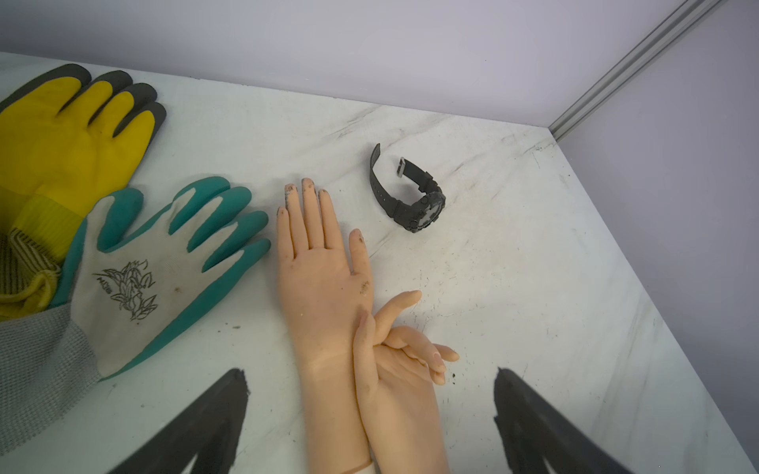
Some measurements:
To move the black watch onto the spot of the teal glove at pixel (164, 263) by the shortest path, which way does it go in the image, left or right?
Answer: Left
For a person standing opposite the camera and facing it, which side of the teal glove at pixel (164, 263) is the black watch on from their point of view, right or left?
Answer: Left
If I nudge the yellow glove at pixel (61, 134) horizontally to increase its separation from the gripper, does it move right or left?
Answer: Left
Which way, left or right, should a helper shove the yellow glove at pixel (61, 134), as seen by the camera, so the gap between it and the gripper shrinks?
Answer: Right
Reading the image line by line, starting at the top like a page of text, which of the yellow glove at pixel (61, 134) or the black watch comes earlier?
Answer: The yellow glove
